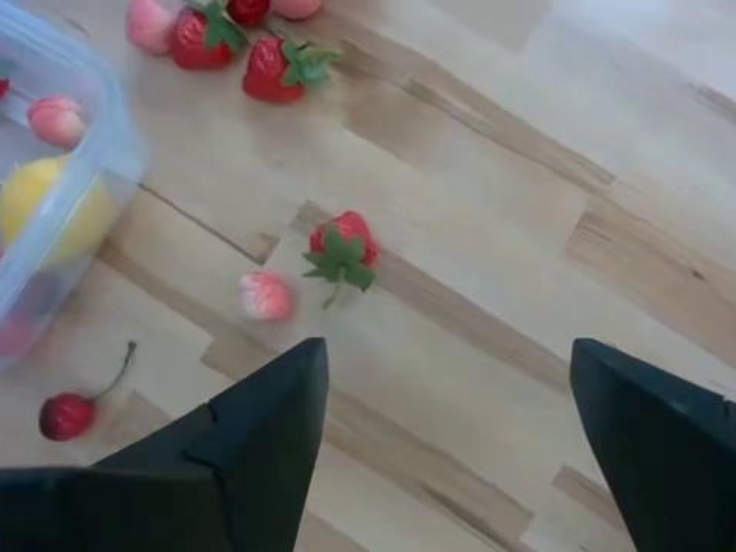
If this photo were mirrored horizontally, which would appear on the right, the strawberry at x=342, y=255 or the yellow lemon at x=31, y=181? Answer: the yellow lemon
The red cherry at x=69, y=408 never gets reached by a sideways scan starting at the image centre if the scan goes which way, left or right? Answer: right
To separate the strawberry at x=342, y=255 from the gripper, is it good advice to move the strawberry at x=342, y=255 toward the camera image's right? Answer: no
In the camera image, with column numbers increasing rightward, does the red cherry at x=69, y=408 have a larger or smaller column number than the gripper? Answer: smaller
